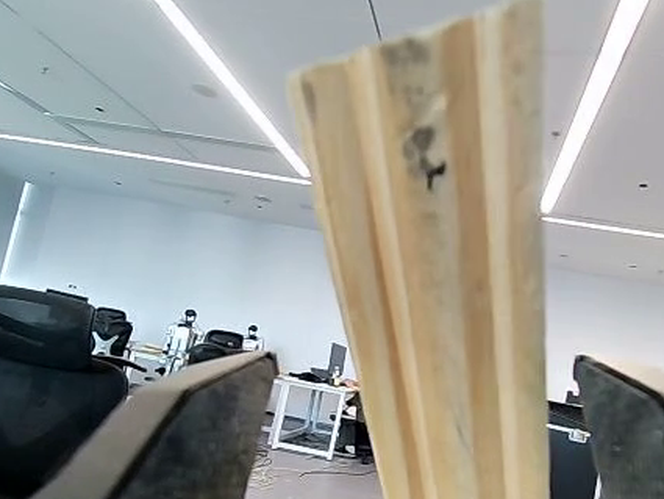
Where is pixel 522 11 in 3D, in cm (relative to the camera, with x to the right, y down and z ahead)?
(2.5, -3.1, 6.3)

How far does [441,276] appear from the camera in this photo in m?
0.078

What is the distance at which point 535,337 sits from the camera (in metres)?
0.072

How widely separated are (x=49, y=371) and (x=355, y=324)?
127.1 cm

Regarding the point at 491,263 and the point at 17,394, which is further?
the point at 17,394

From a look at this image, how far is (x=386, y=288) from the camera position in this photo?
86 millimetres

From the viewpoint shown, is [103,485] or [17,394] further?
[17,394]

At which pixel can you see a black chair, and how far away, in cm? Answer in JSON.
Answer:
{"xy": [16, 363], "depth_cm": 114.9}

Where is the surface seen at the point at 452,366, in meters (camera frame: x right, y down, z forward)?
(0.021, 0.020, 0.079)

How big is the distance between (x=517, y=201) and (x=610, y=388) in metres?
0.038

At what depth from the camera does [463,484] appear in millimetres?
82

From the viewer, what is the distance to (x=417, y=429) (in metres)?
0.082

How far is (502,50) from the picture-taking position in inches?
2.47

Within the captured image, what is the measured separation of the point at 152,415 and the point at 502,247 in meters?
0.057

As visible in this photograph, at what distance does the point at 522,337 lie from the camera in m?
0.072

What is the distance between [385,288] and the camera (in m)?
0.086

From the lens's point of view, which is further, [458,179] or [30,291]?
[30,291]

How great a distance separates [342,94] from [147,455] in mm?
58
